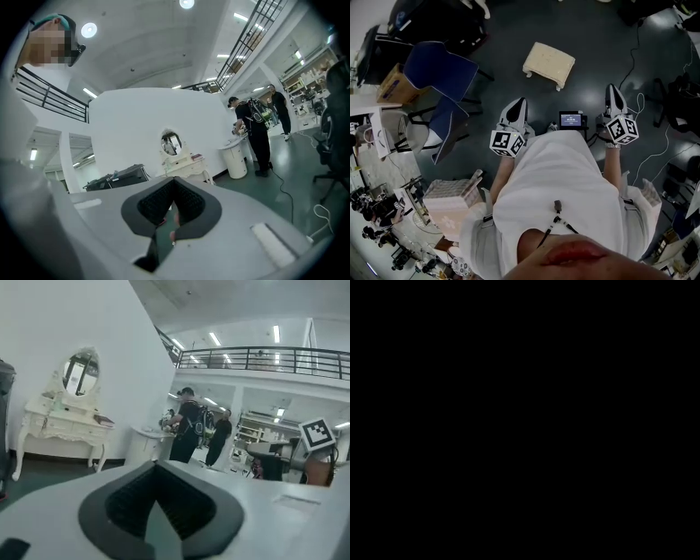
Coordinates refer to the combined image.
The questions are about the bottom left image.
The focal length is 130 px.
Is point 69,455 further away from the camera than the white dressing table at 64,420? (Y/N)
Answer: Y.
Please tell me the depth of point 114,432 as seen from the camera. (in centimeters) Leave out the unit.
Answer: 201.4
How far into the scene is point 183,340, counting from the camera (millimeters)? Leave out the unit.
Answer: 5718
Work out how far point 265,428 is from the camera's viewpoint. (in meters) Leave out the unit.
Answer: 3.485
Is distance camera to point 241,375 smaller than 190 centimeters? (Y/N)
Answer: N.
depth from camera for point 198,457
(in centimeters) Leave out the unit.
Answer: 443.1
